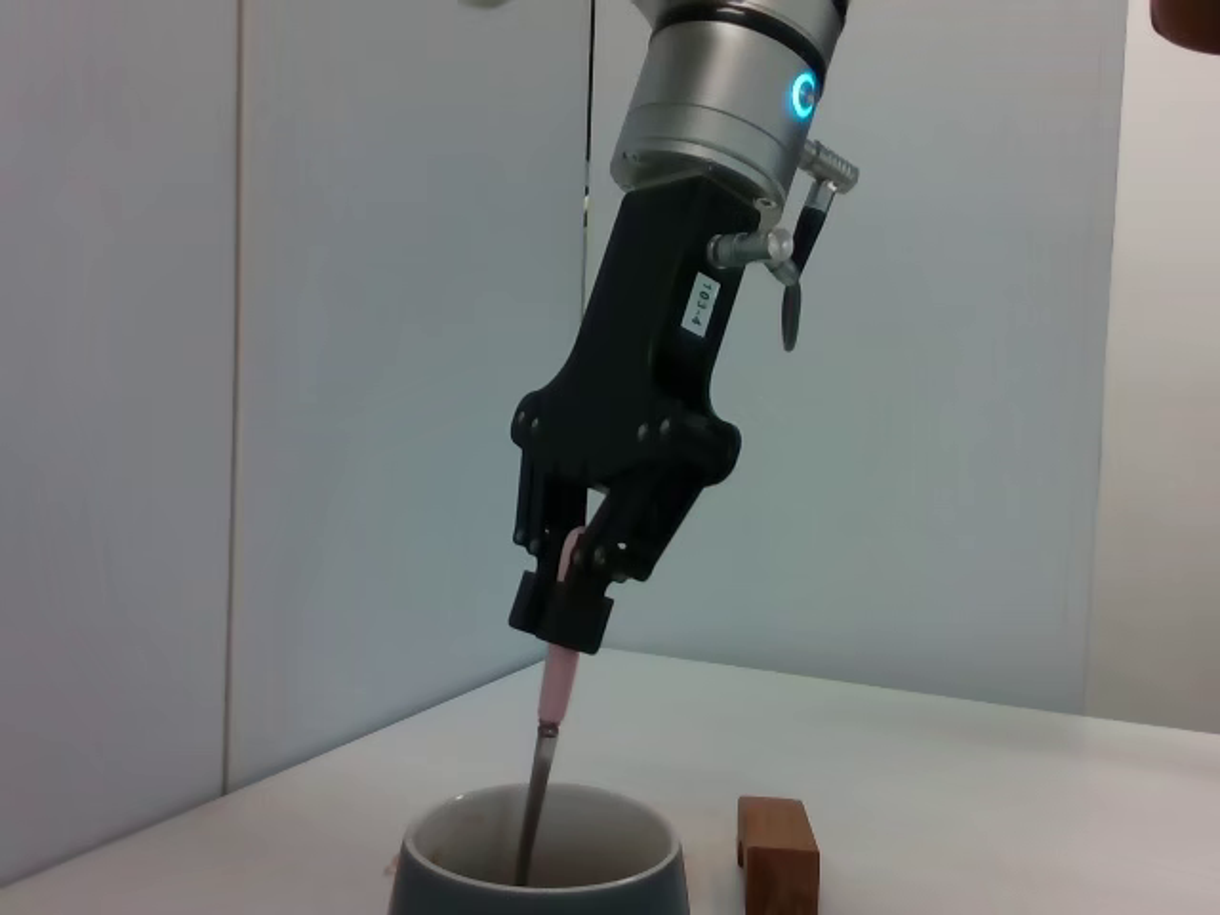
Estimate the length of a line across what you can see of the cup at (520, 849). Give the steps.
Actual span ~ 7.4 cm
Edge pixels: (403, 849), (679, 849)
Apparent span = 679 - 403 = 276 px
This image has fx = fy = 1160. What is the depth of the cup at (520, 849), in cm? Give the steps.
Distance from the camera = focal length * actual span / apparent span = 1160 * 7.4 / 276 = 31.1 cm
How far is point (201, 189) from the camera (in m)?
0.561
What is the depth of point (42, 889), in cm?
48.7
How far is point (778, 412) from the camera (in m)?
0.921
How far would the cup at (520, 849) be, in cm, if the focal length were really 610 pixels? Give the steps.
Distance from the camera = focal length * actual span / apparent span = 610 * 7.4 / 276 = 16.4 cm
